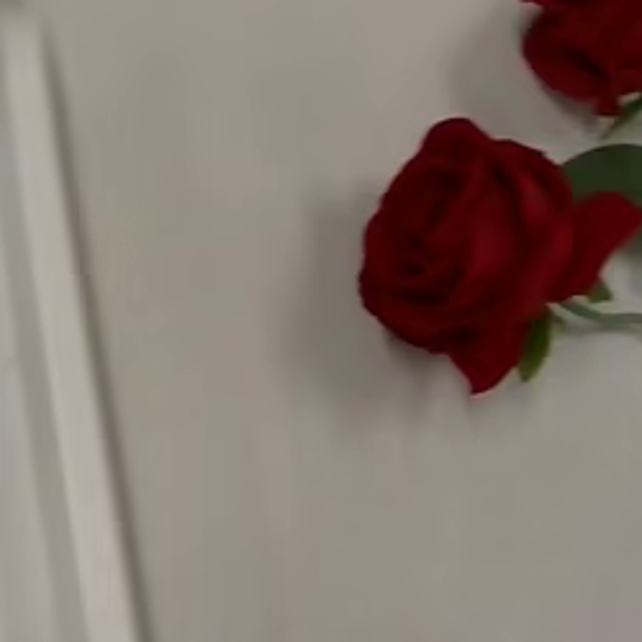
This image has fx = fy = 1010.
is the red flowers at (476, 245) thinner than 10 centimetres across
Write 1 for yes and 0 for no.
=> 1
